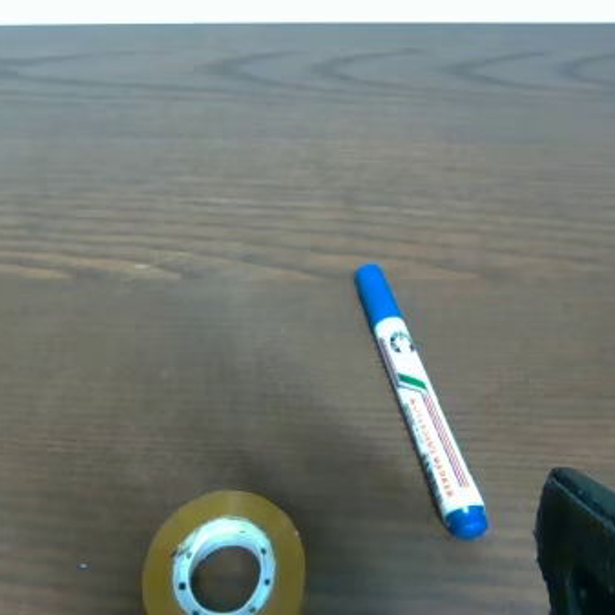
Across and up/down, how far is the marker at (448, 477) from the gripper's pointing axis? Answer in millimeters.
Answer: Go 75 millimeters right and 95 millimeters down.
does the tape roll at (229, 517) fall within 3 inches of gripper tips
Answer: no
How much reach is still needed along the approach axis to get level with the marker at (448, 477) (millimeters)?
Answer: 103 millimeters ahead.
